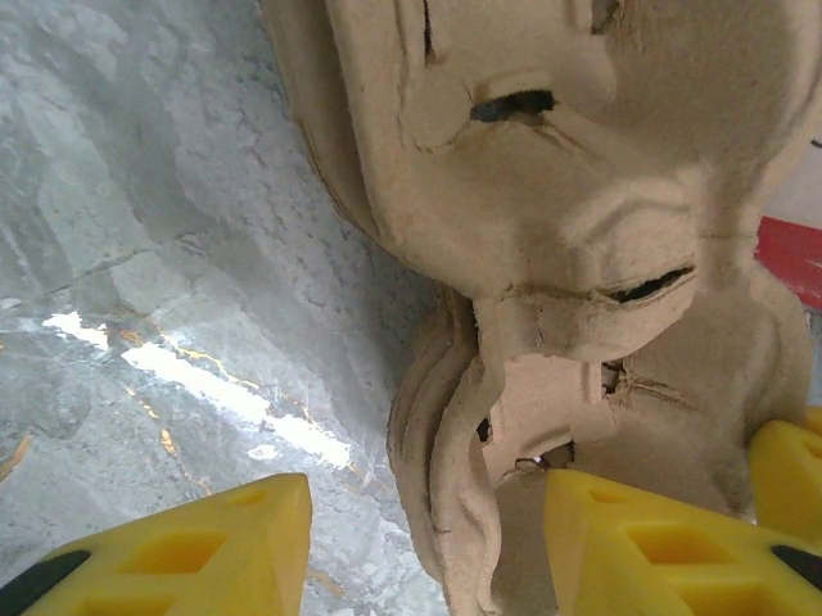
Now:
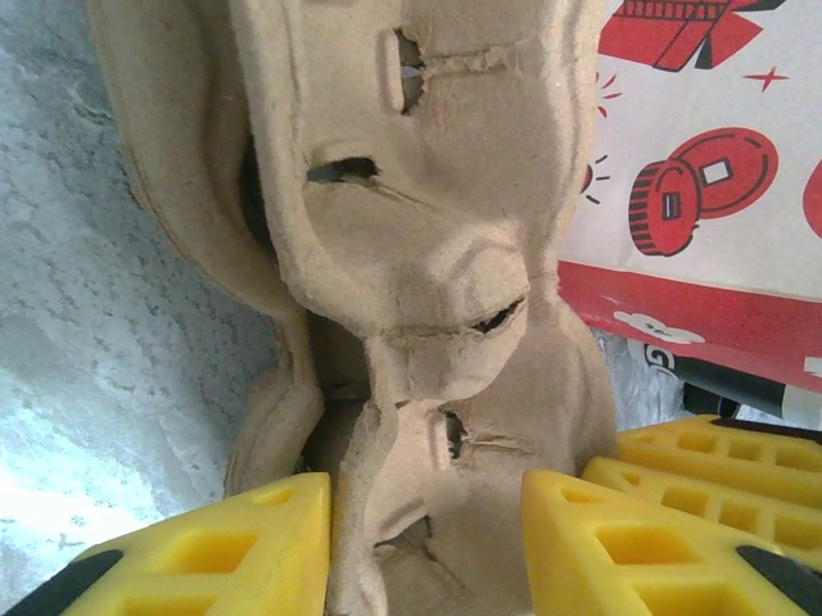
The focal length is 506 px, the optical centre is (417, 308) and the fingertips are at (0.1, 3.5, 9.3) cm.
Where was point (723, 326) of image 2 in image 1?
out of view
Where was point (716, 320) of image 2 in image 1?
out of view
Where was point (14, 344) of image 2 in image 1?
[237, 255]
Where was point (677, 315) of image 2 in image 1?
out of view
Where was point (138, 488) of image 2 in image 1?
[321, 393]
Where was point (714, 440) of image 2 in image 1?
out of view
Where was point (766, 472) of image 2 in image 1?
out of view
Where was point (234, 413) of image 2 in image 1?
[406, 340]
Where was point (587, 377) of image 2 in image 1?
[780, 345]
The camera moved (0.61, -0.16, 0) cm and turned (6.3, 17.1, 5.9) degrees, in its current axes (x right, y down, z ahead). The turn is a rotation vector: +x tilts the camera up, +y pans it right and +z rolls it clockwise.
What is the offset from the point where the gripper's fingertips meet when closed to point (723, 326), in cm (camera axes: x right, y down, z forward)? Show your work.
Match in image 1: out of view, so can't triangulate
Depth: about 16.6 cm
Right of the camera: about 10.2 cm
Down from the camera: about 0.6 cm
From the fingertips = (right, down, depth) - fingertips = (10.2, 0.6, 16.6) - (0.1, 3.5, 9.3) = (10.1, -2.9, 7.3) cm
If I closed now, would that point be between the fingertips? no
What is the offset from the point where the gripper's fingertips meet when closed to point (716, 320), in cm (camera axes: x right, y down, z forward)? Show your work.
Match in image 1: out of view, so can't triangulate
Depth: about 16.7 cm
Right of the camera = (x - centre x) * depth / focal length = (716 - 417) * 16.7 / 506 = 9.9 cm
Down from the camera = (y - centre y) * depth / focal length = (320 - 308) * 16.7 / 506 = 0.4 cm
From the fingertips = (right, down, depth) - fingertips = (9.9, 0.4, 16.7) - (0.1, 3.5, 9.3) = (9.8, -3.1, 7.4) cm
If I closed now, would that point be between the fingertips? no
